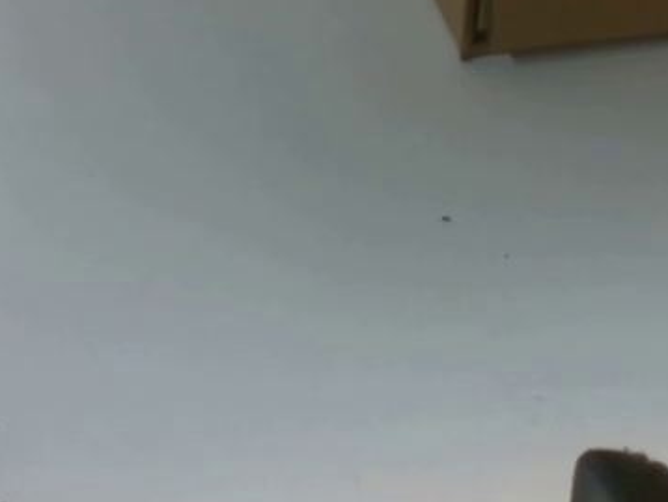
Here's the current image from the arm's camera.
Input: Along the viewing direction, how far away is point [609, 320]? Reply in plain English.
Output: 14.3 in.
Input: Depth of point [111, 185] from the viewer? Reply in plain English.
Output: 17.1 in or so.
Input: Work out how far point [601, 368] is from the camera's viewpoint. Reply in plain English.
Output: About 13.7 in.
